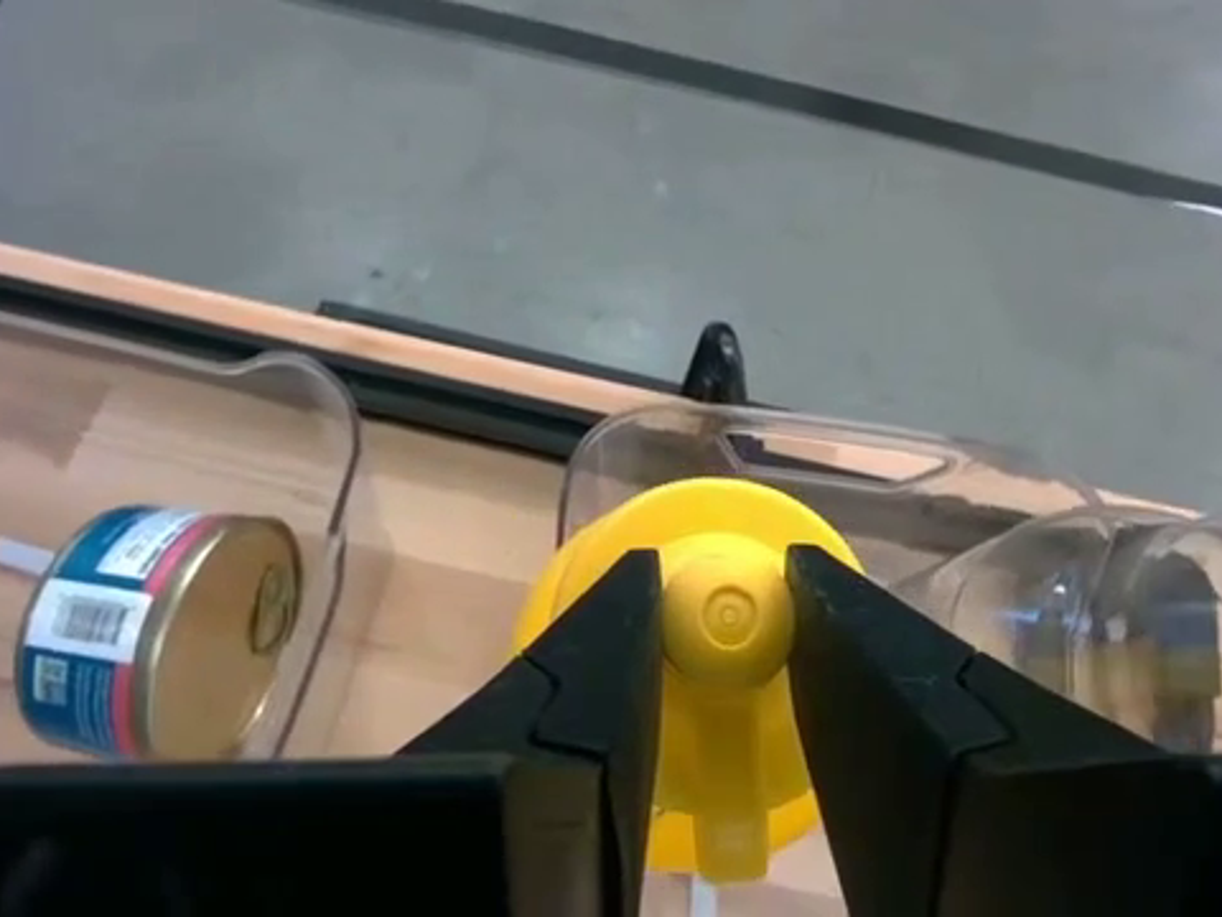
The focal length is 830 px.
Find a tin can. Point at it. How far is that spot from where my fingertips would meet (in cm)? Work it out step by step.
Where the fingertips would meet: at (740, 593), depth ≈ 10.9 cm
Tin can: at (164, 599), depth ≈ 23.3 cm
Forward = object depth - fingertip depth = 23.3 - 10.9 = 12.4 cm
Right of the fingertips ≈ -15.1 cm
Down from the fingertips ≈ 2.3 cm
Distance = √(forward² + right² + down²) = √(12.4² + (-15.1)² + 2.3²) = 19.7 cm
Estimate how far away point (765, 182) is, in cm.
151.7
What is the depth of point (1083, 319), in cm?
149.1
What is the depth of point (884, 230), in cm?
151.1
